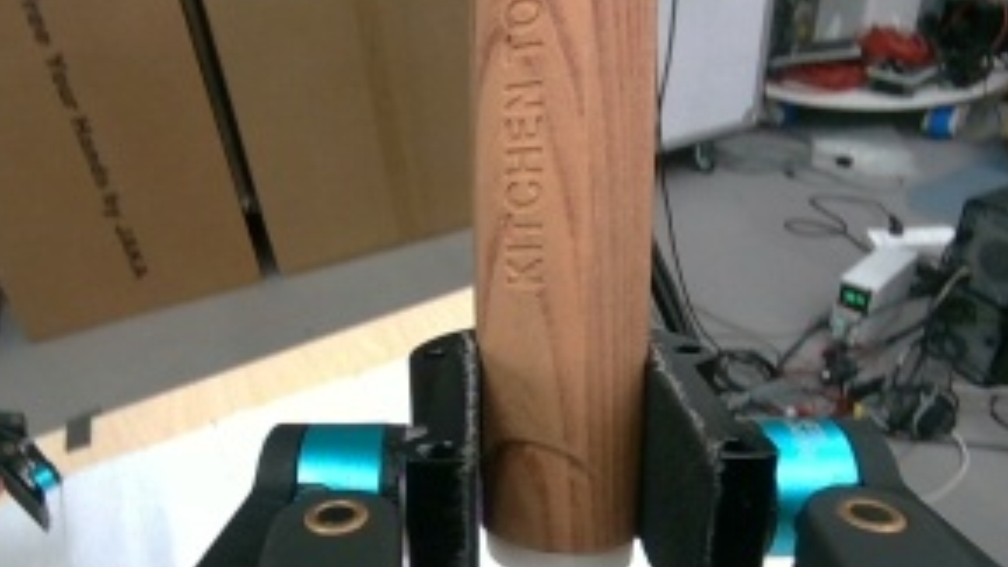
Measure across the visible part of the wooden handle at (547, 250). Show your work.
Actual span: about 2.2 cm
Edge pixels: (477, 250), (649, 250)
Span in pixels = 649 - 477 = 172 px
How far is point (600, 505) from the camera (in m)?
0.096
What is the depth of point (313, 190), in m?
2.054
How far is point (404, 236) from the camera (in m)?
2.226
